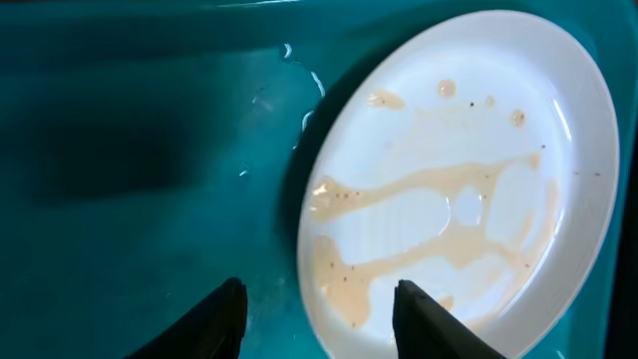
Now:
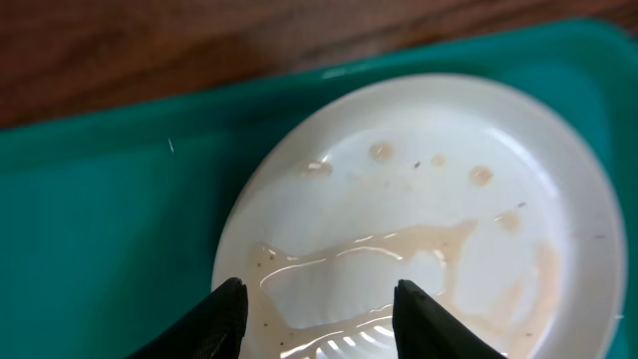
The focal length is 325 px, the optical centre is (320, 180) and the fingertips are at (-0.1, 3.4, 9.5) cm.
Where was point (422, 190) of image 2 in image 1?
[473, 130]
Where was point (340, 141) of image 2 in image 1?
[413, 74]
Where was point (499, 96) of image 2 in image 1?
[550, 36]
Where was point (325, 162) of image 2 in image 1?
[399, 96]
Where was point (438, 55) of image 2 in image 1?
out of view
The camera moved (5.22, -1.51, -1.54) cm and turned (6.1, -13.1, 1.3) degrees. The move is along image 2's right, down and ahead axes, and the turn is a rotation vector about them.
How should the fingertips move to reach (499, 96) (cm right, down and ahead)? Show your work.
Same point in image 1: (550, 36)
Lens distortion: small
Without the rotation = (550, 36) rotated by (-6.1, 13.1, -1.3) degrees = (666, 43)
Parallax in x = 666 − 499 = 167 px
Pixels from centre = 666 − 320 = 346 px
Depth = (focal length × move right − pixels from centre × move ahead) / parallax = (325 × 5.22 − 346 × (-1.54)) / 167 = (1696.5 − (-532.84)) / 167 = 2229.34 / 167 = 13.3 cm
Right of the camera = (x − centre x) × depth / focal length = (499 − 320) × 13.3 / 325 = 7.3 cm
Down from the camera = (y − centre y) × depth / focal length = (96 − 180) × 13.3 / 325 = -3.4 cm
From the fingertips = (right, down, depth) − fingertips = (7.3, -3.4, 13.3) − (-0.1, 3.4, 9.5) = (7.4, -6.8, 3.8) cm
Between the fingers? no
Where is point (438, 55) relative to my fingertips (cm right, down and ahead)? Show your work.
Same point in image 1: out of view, so can't triangulate
Depth ≈ 13.8 cm
Right of the camera = (x − centre x) × depth / focal length = (438 − 320) × 13.8 / 325 = 5.0 cm
Down from the camera = (y − centre y) × depth / focal length = (55 − 180) × 13.8 / 325 = -5.3 cm
From the fingertips = (right, down, depth) − fingertips = (5.0, -5.3, 13.8) − (-0.1, 3.4, 9.5) = (5.1, -8.7, 4.3) cm
Between the fingers? no
